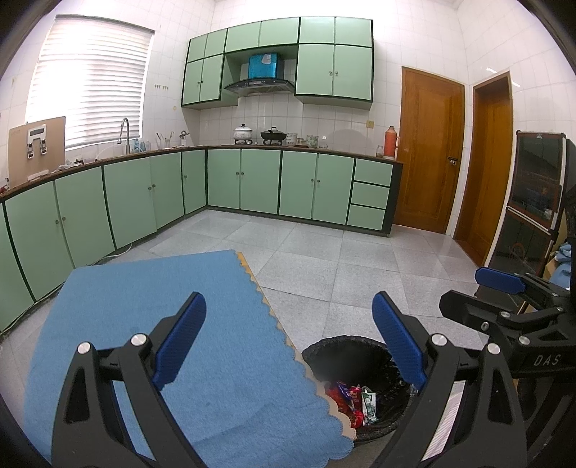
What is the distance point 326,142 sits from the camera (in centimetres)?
242.8

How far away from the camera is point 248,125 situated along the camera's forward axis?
259.2 centimetres

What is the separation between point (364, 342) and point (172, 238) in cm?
178.3

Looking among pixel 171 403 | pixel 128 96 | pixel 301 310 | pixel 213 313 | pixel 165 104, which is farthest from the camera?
pixel 165 104

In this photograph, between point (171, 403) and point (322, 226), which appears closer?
point (171, 403)

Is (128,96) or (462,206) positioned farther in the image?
(462,206)

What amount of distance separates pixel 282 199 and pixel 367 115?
4.663 ft

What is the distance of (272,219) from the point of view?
2.39 m

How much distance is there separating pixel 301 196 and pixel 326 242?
575 mm

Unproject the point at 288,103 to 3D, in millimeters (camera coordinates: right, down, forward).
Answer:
(-16, -1629, 2363)

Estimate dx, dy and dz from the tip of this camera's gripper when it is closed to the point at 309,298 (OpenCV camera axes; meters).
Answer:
(0.111, 0.319, 1.082)

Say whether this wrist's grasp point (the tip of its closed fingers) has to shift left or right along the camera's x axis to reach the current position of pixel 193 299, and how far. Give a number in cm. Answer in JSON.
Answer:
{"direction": "left", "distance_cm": 4.6}

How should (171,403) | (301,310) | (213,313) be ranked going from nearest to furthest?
1. (171,403)
2. (213,313)
3. (301,310)

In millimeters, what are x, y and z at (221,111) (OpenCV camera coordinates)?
(-955, -1724, 2614)

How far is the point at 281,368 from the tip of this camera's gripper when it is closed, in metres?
0.23

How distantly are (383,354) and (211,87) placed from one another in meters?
2.90

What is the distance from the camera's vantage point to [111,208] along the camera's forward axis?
1271 mm

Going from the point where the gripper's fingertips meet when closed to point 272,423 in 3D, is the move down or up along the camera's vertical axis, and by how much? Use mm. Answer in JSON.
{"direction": "down", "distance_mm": 204}

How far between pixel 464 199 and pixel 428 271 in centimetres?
133.9

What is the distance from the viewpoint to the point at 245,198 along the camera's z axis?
2403 millimetres

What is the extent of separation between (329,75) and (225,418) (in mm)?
2454

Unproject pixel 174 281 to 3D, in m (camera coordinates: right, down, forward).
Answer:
(-0.270, 0.105, 0.459)

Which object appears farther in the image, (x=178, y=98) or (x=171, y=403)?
(x=178, y=98)

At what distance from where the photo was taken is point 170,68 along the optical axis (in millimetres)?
1838

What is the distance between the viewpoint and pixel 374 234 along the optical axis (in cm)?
215.1

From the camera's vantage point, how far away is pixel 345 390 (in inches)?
21.44

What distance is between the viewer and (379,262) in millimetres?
1646
